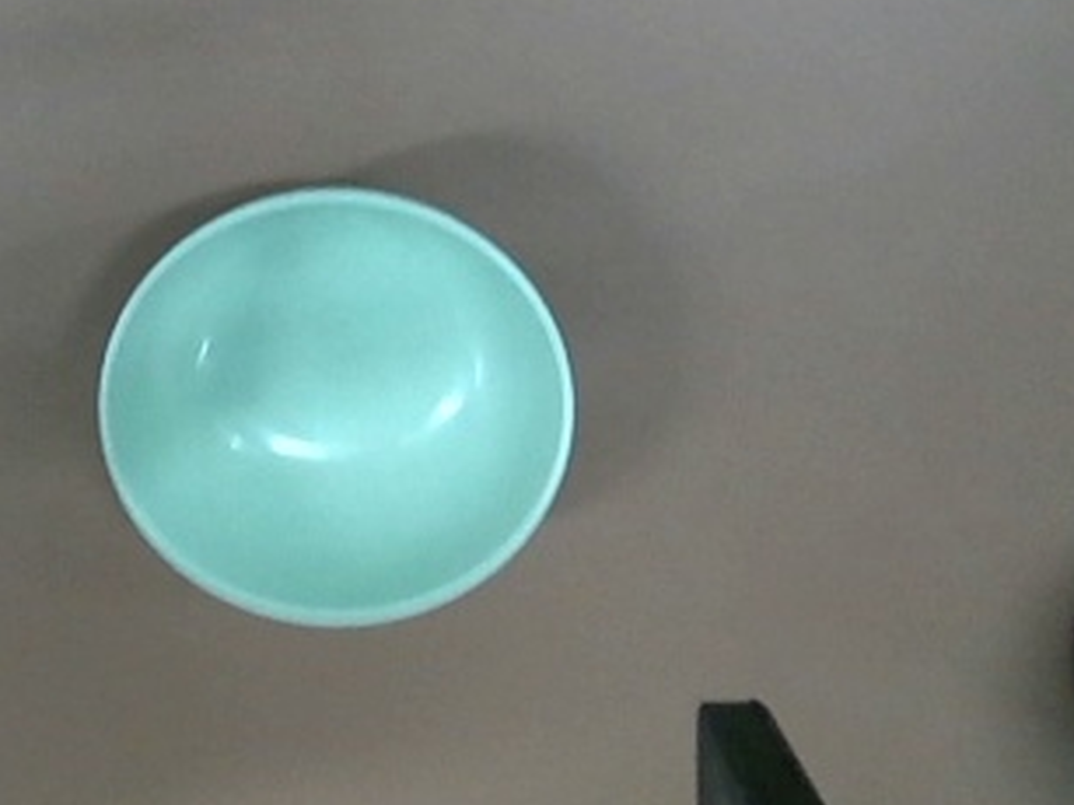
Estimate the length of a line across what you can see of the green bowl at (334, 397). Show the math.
Physical span ≈ 13.9 cm
Edge pixels: (99, 407), (571, 407)
Span in the image = 571 - 99 = 472 px
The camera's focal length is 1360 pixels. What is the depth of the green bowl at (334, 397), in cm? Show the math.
Depth = focal length * physical span / span in the image = 1360 * 13.9 / 472 = 40.1 cm
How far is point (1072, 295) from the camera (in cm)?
42.9
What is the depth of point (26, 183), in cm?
41.6
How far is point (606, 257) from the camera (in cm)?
42.5
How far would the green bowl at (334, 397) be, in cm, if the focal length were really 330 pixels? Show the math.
Depth = focal length * physical span / span in the image = 330 * 13.9 / 472 = 9.7 cm
